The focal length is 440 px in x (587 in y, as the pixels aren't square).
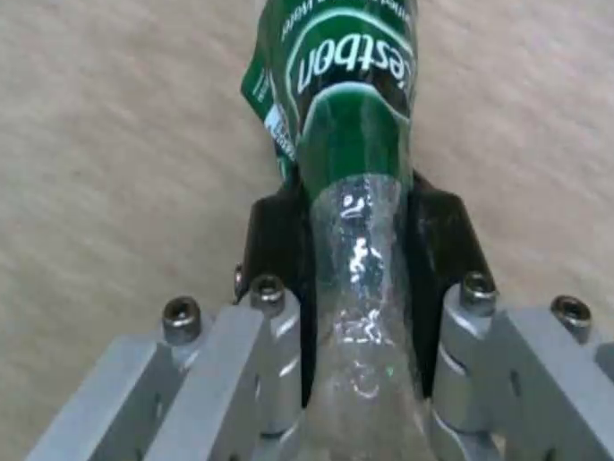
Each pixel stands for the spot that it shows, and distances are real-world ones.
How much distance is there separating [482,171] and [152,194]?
0.128 m

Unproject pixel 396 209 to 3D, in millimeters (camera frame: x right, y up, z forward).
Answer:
(22, 4, 107)

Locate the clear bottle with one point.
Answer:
(346, 145)

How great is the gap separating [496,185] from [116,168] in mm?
146

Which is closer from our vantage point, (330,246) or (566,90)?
(330,246)

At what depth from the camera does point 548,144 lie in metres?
0.173

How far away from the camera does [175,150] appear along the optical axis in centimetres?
16.4

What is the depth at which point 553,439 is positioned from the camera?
67 millimetres

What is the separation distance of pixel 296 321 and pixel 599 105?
6.17 inches

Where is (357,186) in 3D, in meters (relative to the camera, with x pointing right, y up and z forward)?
(0.012, 0.008, 0.106)

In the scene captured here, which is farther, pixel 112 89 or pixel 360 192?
pixel 112 89

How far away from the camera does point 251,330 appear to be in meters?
0.077

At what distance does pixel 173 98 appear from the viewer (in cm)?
16.5

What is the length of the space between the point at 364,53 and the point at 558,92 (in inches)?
4.29

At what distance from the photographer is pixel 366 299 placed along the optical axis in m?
0.101

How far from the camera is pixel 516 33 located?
0.605ft

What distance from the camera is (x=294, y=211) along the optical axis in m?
0.108
